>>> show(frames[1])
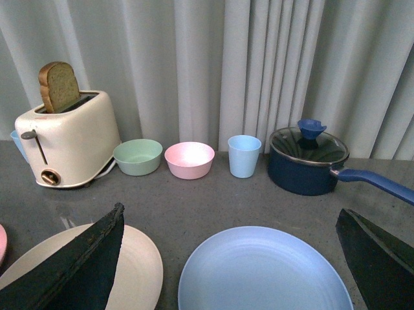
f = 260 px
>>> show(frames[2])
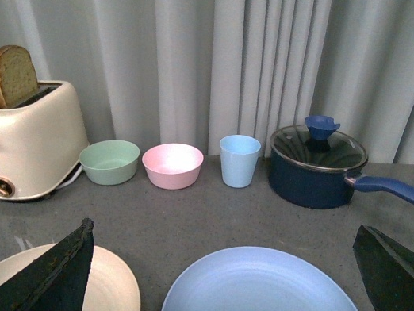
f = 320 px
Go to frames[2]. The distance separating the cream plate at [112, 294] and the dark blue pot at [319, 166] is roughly 36 cm.
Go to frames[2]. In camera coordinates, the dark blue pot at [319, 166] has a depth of 52 cm.
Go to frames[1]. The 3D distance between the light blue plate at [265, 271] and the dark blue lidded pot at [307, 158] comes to 24 cm.
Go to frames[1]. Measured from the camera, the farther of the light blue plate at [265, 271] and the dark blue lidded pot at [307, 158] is the dark blue lidded pot.
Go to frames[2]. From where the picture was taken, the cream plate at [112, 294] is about 37 cm away.
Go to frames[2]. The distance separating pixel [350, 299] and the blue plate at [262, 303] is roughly 10 cm.
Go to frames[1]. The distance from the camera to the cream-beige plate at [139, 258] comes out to 39 cm.
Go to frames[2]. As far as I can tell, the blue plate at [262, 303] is 38 cm from the camera.
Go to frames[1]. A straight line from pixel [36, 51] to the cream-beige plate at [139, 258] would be 57 cm long.
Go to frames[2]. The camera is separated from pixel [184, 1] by 56 cm.
